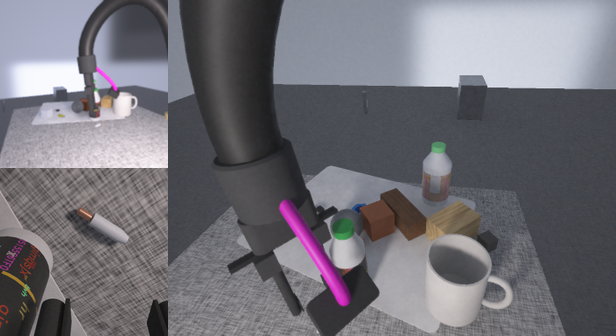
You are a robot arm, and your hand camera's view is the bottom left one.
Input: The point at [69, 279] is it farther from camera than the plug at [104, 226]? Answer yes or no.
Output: yes
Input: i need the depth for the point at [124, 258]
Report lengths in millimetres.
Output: 159 millimetres
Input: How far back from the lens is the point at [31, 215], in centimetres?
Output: 14.5 centimetres
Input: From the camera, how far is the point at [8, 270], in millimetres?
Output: 108 millimetres
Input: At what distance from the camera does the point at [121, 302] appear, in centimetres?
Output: 18.2 centimetres
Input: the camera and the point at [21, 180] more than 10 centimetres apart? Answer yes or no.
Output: yes
